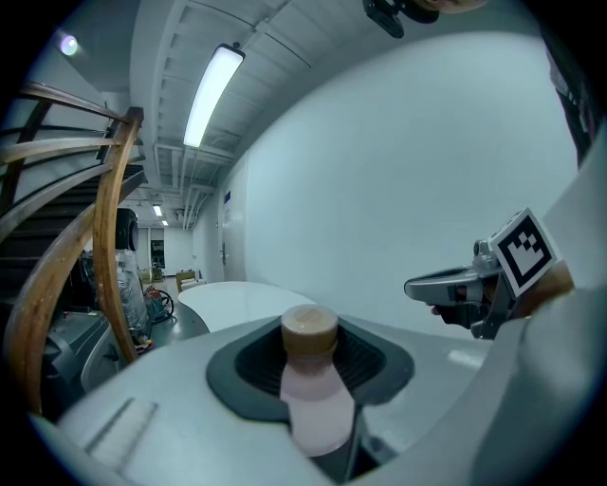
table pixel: (x=237, y=298)
